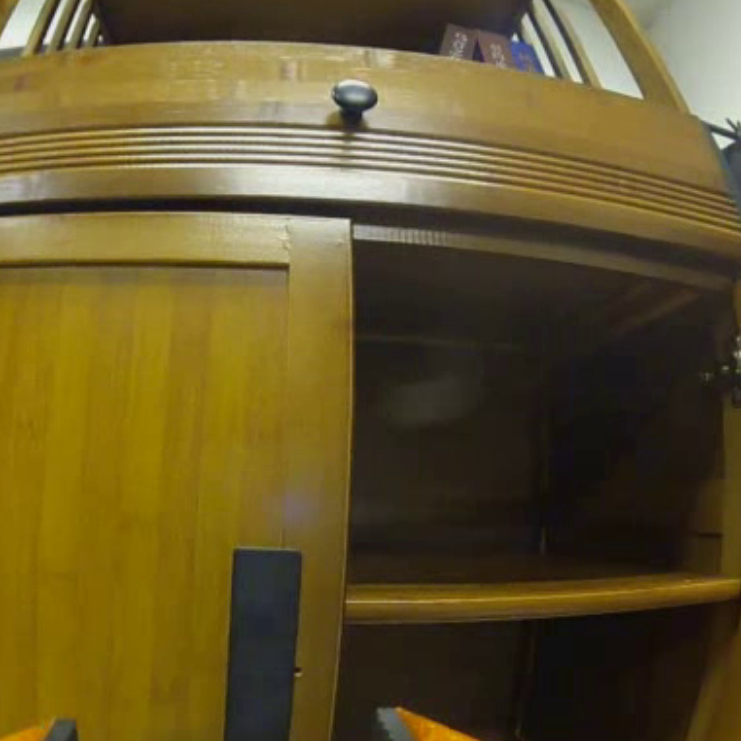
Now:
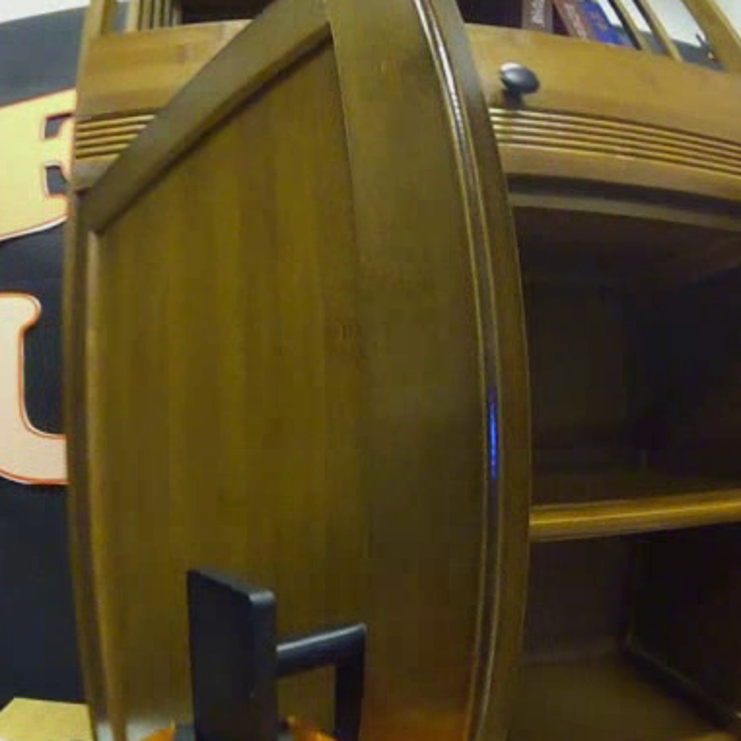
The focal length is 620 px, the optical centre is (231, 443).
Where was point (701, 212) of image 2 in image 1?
[580, 250]
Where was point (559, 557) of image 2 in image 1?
[438, 641]
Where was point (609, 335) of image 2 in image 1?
[513, 404]
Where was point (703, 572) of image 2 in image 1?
[595, 667]
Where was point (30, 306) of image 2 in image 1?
out of view
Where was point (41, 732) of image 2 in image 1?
out of view
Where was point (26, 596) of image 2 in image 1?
out of view
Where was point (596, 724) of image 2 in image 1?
out of view
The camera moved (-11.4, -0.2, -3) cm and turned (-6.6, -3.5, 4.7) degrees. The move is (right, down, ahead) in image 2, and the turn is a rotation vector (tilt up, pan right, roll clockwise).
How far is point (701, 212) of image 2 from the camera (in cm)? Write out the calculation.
In image 1: (580, 250)
Lens distortion: too large to triangulate
Depth by eye ≈ 32.0 cm
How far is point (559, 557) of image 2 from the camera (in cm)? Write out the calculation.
In image 1: (438, 641)
Lens distortion: too large to triangulate
Depth by eye ≈ 68.8 cm
